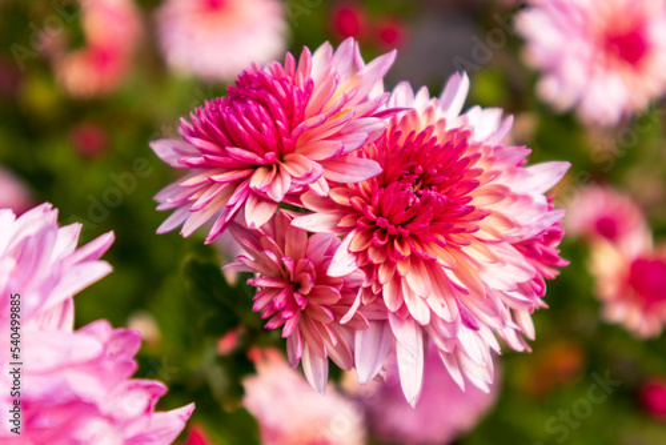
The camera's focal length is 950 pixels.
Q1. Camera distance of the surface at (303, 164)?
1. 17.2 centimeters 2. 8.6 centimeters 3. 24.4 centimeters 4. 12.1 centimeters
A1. 1

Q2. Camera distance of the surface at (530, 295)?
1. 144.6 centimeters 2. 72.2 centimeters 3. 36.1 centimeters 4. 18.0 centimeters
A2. 4

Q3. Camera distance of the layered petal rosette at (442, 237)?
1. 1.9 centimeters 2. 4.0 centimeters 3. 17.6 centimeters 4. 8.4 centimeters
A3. 3

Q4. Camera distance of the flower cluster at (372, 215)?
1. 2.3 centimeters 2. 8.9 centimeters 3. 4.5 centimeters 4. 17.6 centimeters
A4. 4

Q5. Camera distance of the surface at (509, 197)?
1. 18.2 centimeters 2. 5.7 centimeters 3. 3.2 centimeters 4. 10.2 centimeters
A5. 1

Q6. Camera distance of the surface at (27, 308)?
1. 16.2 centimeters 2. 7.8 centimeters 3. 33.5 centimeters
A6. 1

